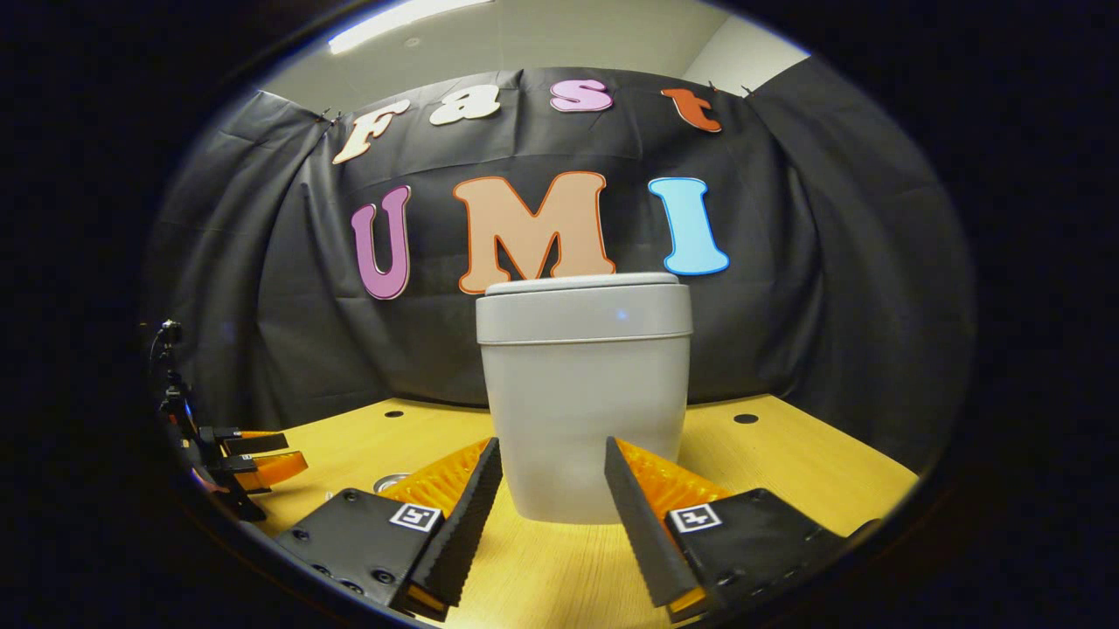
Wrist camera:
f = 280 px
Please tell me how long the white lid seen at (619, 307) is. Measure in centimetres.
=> 18.4 centimetres
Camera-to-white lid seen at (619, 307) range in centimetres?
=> 21.3 centimetres
